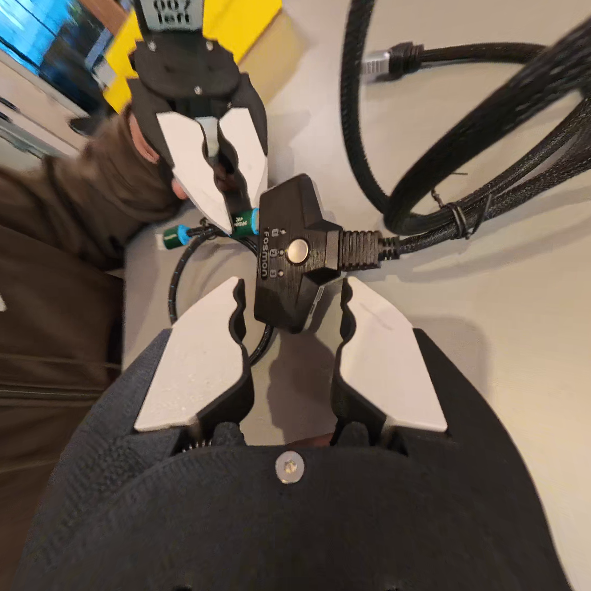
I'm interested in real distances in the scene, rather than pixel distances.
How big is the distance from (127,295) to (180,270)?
0.660 ft

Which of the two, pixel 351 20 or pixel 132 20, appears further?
pixel 132 20

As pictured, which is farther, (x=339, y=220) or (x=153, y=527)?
(x=339, y=220)

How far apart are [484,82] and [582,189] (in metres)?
0.10

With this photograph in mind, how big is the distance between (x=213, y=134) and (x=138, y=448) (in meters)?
0.23

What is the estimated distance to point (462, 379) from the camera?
7.2cm

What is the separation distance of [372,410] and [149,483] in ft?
0.17

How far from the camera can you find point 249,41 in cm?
36.9

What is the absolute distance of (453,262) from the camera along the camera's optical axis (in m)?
0.14

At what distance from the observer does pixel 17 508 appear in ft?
0.63

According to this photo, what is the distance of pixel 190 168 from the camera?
6.89 inches

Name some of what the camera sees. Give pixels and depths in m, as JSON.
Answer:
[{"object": "box", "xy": [287, 255], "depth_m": 0.141}, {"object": "silver-tipped plug", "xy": [377, 64], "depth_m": 0.208}]

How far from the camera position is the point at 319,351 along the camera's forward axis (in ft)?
0.56

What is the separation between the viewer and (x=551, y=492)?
0.10 m

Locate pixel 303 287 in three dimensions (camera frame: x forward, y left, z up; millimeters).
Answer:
(137, -4, 5)

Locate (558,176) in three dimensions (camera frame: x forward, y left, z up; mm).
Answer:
(112, -119, 54)

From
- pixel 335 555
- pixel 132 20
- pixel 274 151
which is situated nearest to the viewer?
pixel 335 555

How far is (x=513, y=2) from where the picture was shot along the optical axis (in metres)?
0.17
